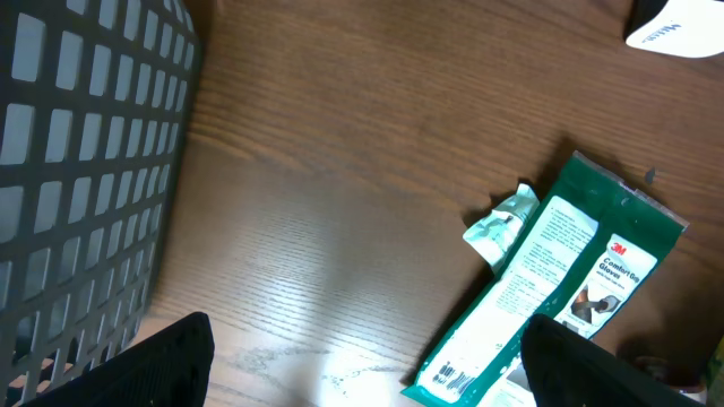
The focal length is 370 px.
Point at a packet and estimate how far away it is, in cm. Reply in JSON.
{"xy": [491, 235], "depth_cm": 35.6}
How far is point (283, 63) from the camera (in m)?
0.357
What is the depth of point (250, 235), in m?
0.381
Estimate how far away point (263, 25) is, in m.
0.353
